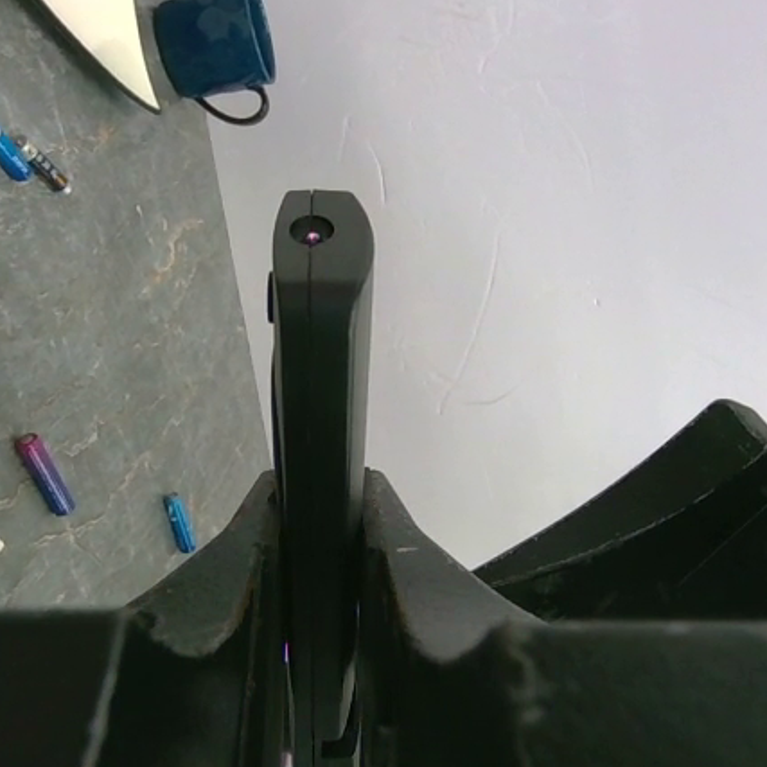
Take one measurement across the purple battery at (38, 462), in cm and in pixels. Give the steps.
Physical size ≈ 4.4 cm
Edge pixels: (23, 435), (67, 514)
Apparent size = √((67 - 23)² + (514 - 435)²) = 90 px
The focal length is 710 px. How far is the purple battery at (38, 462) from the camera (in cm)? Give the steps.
Depth = focal length × physical size / apparent size = 710 × 4.4 / 90 = 34.7 cm
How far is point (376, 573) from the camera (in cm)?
9.3
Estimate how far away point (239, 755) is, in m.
0.068
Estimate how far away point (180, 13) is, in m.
0.597
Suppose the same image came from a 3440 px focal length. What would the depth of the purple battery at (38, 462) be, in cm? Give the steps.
Depth = focal length × physical size / apparent size = 3440 × 4.4 / 90 = 168.2 cm
